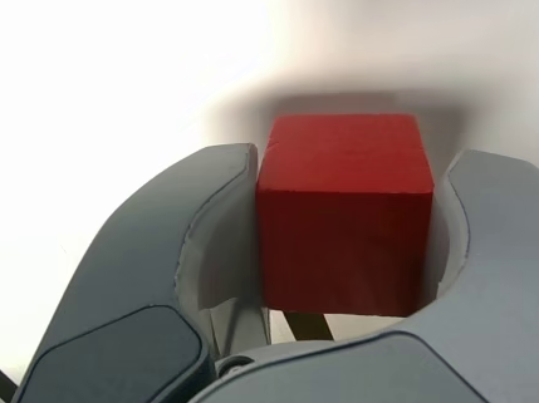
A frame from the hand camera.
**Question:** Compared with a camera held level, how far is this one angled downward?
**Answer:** 52 deg.

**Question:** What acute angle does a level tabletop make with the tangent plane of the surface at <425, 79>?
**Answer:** 0 deg.

